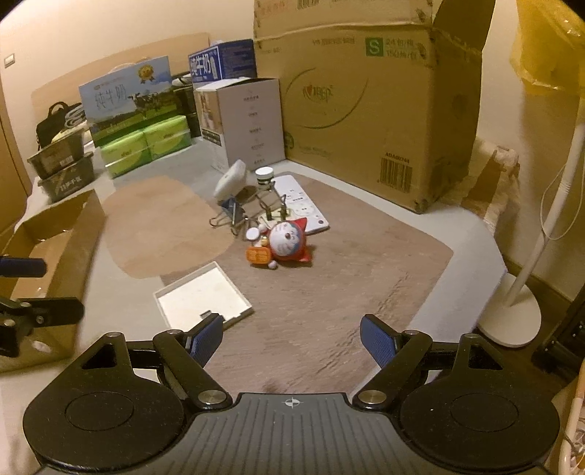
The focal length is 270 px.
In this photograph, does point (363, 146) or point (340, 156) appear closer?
point (363, 146)

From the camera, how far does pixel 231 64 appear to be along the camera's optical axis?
0.49 meters

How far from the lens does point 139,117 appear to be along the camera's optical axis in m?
0.62

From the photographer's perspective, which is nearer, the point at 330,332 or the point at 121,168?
the point at 330,332

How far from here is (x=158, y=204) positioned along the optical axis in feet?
1.54

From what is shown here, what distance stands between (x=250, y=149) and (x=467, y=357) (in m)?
0.51

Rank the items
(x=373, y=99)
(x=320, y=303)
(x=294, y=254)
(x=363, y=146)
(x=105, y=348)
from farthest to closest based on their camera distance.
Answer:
(x=363, y=146) > (x=373, y=99) > (x=294, y=254) > (x=320, y=303) > (x=105, y=348)

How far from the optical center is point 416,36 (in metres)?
0.23

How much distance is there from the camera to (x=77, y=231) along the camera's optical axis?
323mm

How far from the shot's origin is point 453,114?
1.062 ft

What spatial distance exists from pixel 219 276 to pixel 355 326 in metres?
0.17

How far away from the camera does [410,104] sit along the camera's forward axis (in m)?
0.29

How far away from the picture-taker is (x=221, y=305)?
28.0cm

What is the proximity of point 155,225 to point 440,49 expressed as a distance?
494mm

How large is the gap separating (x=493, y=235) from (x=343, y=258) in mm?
268

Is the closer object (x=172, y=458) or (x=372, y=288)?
(x=172, y=458)

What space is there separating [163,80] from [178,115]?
0.12m

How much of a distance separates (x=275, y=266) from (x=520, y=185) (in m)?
0.88

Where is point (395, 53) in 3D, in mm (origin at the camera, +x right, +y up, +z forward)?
(133, 255, 264)

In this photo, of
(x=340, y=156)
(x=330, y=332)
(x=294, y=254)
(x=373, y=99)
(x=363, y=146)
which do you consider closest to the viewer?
(x=330, y=332)

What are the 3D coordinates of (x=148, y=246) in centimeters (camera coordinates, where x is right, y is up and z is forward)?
(-21.4, 0.9, 36.9)

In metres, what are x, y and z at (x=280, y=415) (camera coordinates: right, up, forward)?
(-0.002, -0.036, 0.052)

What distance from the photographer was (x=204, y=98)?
0.44 m
